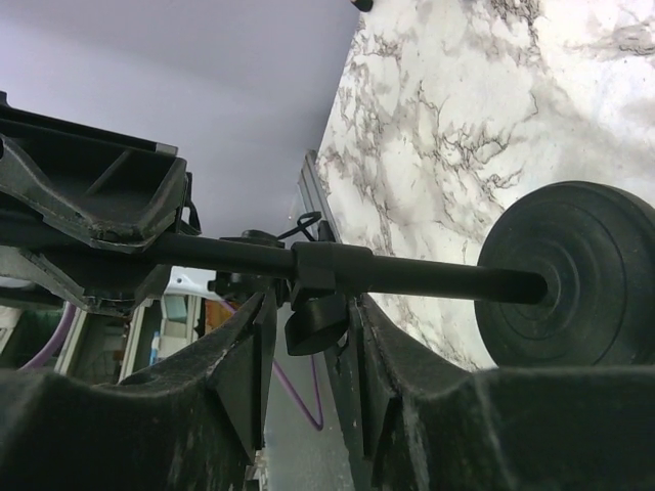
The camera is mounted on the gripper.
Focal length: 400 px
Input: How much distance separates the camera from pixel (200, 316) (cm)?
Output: Around 254.2 cm
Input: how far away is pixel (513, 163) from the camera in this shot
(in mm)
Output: Around 254 mm
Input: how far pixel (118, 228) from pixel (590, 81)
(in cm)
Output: Around 23.3 cm
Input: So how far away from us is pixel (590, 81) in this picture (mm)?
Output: Around 208 mm
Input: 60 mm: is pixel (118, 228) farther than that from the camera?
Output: Yes
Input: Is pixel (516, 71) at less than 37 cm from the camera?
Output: Yes
